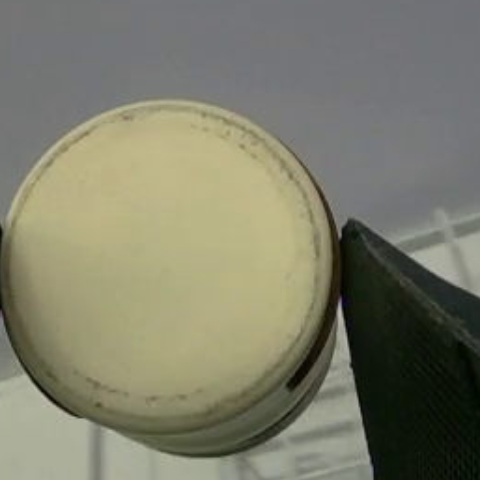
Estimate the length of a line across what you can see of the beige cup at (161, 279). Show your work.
Real size ≈ 6.1 cm
Endpoints: (0, 279), (338, 279)
Size in pixels = 338 - 0 = 338 px
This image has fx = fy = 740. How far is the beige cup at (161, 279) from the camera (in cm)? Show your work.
Depth = focal length × real size / size in pixels = 740 × 6.1 / 338 = 13.4 cm
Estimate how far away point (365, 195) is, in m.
0.671
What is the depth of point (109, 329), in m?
0.130
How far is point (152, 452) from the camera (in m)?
0.642
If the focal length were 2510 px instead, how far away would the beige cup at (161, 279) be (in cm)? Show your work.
Depth = focal length × real size / size in pixels = 2510 × 6.1 / 338 = 45.3 cm
